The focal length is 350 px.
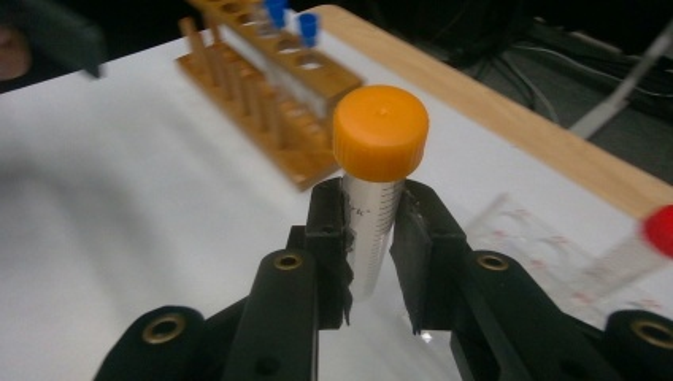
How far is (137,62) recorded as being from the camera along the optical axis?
1.362 ft

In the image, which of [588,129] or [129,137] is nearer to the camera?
[129,137]

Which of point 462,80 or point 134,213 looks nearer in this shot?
point 134,213

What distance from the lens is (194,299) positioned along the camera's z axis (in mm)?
237

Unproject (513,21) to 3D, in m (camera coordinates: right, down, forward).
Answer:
(0.713, -0.677, 1.376)

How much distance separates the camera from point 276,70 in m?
0.314

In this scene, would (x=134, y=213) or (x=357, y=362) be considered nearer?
(x=357, y=362)

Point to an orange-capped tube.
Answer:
(378, 183)

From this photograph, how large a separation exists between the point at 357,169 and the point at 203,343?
4.0cm

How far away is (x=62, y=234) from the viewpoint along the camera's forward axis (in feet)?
0.868

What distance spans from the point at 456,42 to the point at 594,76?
2.272 feet

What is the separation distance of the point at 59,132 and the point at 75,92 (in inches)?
2.61

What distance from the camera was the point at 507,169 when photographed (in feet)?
1.070

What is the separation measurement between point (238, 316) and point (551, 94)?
175.1 cm

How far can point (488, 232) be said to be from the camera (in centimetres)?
19.6

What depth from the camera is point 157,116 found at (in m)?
0.354

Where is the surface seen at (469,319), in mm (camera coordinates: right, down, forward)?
(28, 27, 71)

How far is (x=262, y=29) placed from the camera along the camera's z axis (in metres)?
0.290
